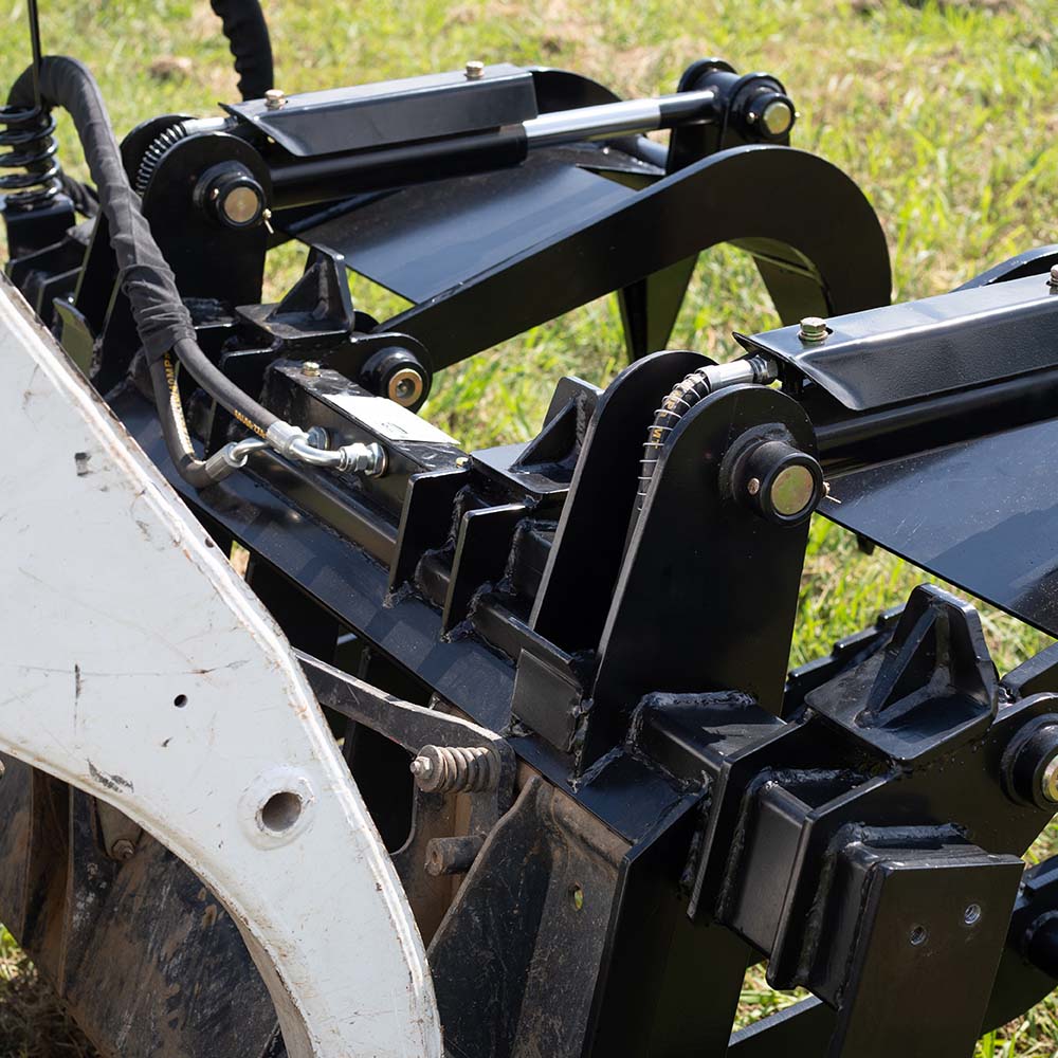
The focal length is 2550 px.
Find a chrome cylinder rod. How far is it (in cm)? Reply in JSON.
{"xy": [619, 119], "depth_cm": 346.6}
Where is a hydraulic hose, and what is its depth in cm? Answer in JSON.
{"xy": [134, 240], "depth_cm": 282.0}
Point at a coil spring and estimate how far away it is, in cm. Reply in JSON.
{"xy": [455, 769], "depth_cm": 235.0}
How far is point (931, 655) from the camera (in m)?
2.268
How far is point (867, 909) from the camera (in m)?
2.179
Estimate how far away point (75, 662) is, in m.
1.949
